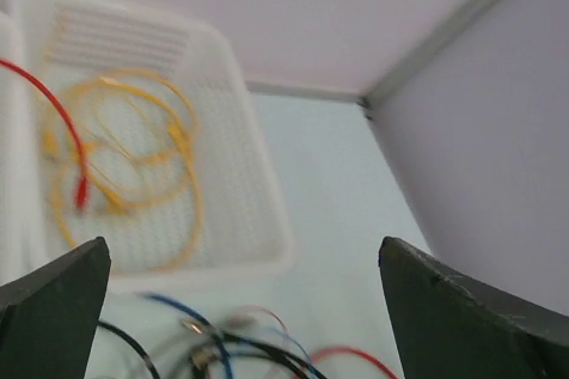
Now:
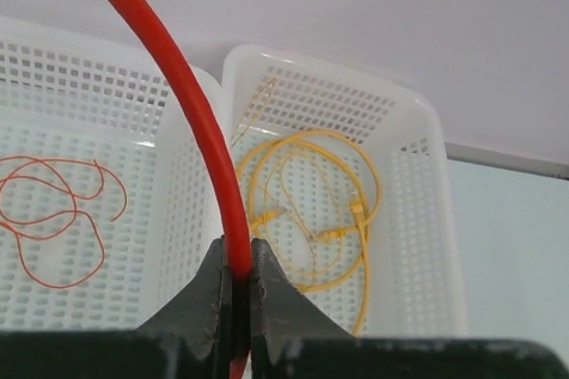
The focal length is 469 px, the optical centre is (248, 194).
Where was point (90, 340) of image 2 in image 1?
on the gripper
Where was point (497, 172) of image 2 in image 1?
[298, 99]
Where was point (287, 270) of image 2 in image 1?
[119, 192]
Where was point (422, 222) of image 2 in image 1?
[231, 129]
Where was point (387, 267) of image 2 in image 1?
[212, 177]
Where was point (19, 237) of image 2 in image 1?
out of view
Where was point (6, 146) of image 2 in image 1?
out of view
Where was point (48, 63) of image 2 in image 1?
out of view
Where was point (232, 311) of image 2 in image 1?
on the gripper
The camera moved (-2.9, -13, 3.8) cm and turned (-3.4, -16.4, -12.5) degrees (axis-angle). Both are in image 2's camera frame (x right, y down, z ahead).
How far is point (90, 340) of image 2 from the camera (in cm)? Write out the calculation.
Same point in image 1: it moves with the camera, so can't triangulate
Estimated depth ≈ 3.5 cm
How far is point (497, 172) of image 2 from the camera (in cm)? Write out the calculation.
Same point in image 1: (298, 99)
Lens distortion: small
Corrected for the turn = (298, 99) rotated by (3.4, 16.4, 12.5) degrees = (468, 90)
Disparity in y = 90 − 172 = -82 px
Pixels from centre = 90 − 194 = -104 px
Depth = (focal length × move down − pixels from centre × move ahead) ÷ disparity = (469 × (-13) − (-104) × 3.8) ÷ (-82) = (-6097 − (-395.2)) ÷ (-82) = -5701.8 ÷ (-82) = 69.5 cm
